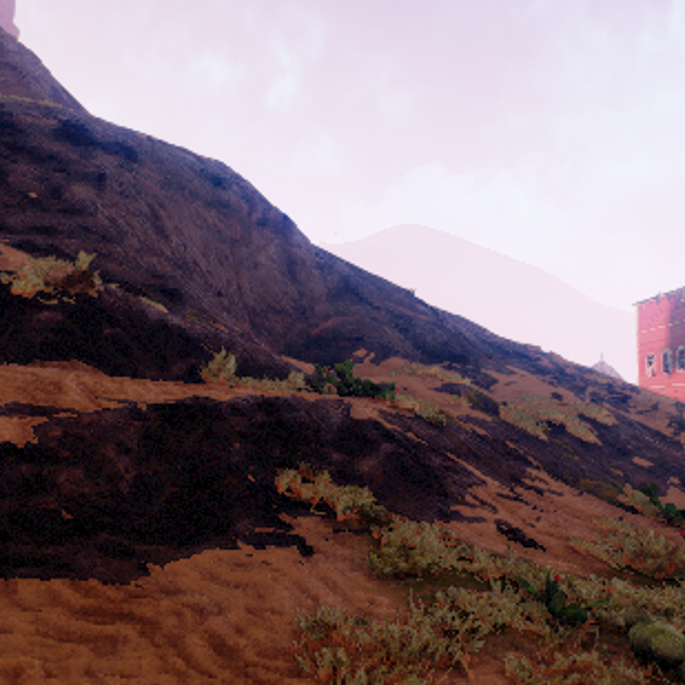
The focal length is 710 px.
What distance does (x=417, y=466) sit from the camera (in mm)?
8656

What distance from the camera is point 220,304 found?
16.9 metres

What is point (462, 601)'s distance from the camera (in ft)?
17.5

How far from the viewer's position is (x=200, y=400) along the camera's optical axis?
23.6 ft

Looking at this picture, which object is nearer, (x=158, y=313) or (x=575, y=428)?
(x=158, y=313)

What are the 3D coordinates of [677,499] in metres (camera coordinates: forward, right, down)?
(15.12, 6.60, 3.16)

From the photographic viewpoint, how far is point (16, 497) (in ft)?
15.5

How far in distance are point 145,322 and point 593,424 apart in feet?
41.1

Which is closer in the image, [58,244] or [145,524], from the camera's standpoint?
[145,524]

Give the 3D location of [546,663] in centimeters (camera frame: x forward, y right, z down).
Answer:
(459, 123, 199)

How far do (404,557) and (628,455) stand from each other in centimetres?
1316

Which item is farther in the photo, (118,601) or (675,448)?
(675,448)

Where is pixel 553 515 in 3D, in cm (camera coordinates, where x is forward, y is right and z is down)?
(934, 259, 219)

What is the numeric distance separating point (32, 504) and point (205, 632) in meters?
1.60

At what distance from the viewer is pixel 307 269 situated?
2286 centimetres

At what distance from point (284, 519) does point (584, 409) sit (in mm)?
14466

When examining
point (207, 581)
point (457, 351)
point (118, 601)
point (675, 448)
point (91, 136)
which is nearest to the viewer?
point (118, 601)

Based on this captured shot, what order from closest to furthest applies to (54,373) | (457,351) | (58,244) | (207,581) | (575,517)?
(207,581)
(54,373)
(575,517)
(58,244)
(457,351)

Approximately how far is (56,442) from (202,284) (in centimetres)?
1117

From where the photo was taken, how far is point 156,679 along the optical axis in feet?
11.3

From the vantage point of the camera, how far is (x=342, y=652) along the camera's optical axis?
4.03 meters

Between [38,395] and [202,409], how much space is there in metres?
1.62

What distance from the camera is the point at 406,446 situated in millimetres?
8980
